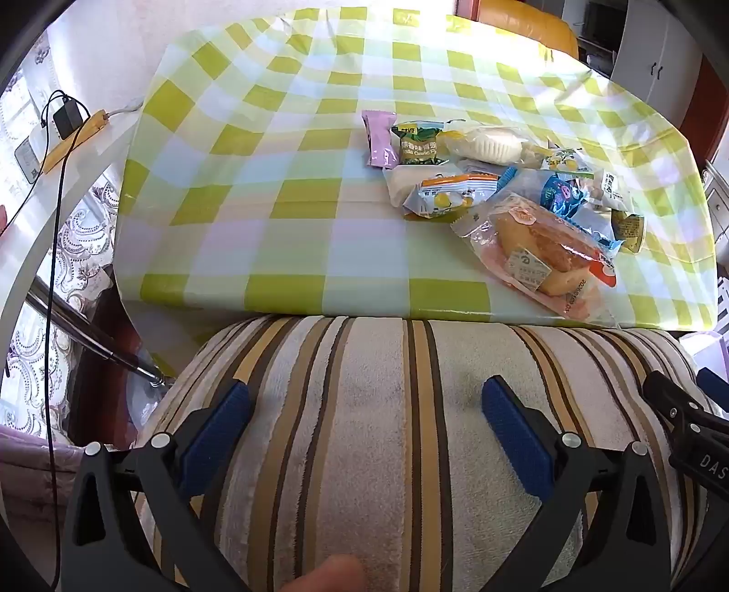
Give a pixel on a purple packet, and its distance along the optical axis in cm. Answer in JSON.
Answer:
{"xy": [380, 138], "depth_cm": 23.8}

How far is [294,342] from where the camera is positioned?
138 mm

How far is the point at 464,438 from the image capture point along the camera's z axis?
0.286 feet

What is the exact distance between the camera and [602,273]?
0.136 m

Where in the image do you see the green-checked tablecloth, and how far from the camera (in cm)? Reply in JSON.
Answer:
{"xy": [273, 181], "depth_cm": 24.2}

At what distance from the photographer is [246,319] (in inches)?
7.60

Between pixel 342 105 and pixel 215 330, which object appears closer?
pixel 215 330

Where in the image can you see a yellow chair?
(523, 22)

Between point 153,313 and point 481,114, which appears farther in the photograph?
point 481,114

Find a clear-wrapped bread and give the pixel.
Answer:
(541, 254)

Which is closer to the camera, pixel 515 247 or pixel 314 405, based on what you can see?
pixel 314 405

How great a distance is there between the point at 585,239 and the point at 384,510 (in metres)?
0.197

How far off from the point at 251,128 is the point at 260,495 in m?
0.378

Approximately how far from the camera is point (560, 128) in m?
0.339

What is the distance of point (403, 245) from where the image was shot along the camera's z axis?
201 mm

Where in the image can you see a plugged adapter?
[68,132]

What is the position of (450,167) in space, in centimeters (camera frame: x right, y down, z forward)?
(8.0, -12.7, 23.4)

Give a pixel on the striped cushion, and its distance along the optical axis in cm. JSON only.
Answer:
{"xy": [364, 410], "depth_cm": 9.8}

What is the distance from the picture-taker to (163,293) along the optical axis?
185 millimetres

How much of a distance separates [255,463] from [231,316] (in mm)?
135

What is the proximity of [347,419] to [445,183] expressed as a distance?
0.492 ft

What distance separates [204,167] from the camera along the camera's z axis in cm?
25.1

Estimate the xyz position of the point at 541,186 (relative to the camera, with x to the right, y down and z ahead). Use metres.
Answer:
(0.147, -0.098, 0.186)
